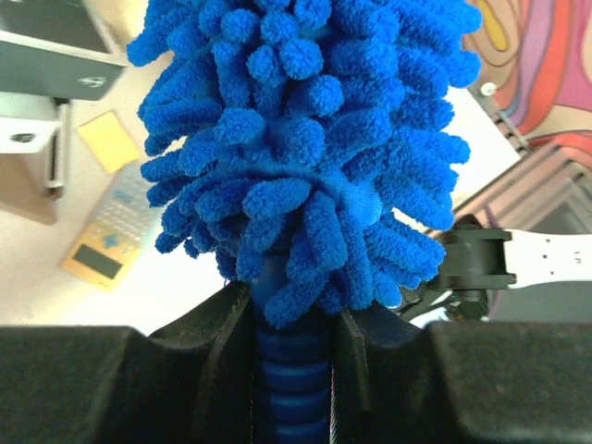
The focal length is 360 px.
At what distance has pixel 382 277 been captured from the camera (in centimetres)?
10.4

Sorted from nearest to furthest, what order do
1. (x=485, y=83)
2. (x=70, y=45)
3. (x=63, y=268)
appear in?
(x=70, y=45) < (x=63, y=268) < (x=485, y=83)

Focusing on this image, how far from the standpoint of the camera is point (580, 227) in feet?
1.930

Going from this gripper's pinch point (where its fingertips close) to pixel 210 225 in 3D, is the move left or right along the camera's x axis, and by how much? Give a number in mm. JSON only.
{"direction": "left", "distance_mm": 22}

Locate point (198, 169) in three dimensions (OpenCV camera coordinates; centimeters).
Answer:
(-2.6, -1.4, 9.5)

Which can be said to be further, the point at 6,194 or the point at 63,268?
the point at 63,268

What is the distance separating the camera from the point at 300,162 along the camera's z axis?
0.087m

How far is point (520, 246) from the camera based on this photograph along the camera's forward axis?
386 mm

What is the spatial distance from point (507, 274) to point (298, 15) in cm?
38.9

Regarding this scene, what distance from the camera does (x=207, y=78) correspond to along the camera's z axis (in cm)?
9.7

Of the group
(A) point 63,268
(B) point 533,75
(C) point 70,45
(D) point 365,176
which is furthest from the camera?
(B) point 533,75

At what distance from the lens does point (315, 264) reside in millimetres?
89

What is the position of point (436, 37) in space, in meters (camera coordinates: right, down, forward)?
(0.035, -0.046, 0.089)

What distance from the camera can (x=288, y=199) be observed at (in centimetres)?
8.8

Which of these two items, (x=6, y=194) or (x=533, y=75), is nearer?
(x=6, y=194)

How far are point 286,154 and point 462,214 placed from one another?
1.770 feet

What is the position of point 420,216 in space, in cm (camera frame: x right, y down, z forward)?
(3.4, -0.1, 9.9)

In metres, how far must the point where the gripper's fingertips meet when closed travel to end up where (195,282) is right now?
0.373

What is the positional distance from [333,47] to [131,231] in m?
0.454

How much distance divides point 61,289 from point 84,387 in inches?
20.80

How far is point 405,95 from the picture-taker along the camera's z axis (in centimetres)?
9.3

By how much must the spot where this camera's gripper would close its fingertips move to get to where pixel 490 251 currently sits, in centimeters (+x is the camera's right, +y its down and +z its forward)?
(21.5, 1.4, 24.6)

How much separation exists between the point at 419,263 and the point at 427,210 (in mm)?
14

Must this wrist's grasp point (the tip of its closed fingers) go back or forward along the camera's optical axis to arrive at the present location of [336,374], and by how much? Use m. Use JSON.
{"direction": "back", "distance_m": 0.050}

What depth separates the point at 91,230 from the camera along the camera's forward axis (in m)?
0.472

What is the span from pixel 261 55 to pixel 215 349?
6.4 cm

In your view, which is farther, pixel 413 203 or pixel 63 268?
pixel 63 268
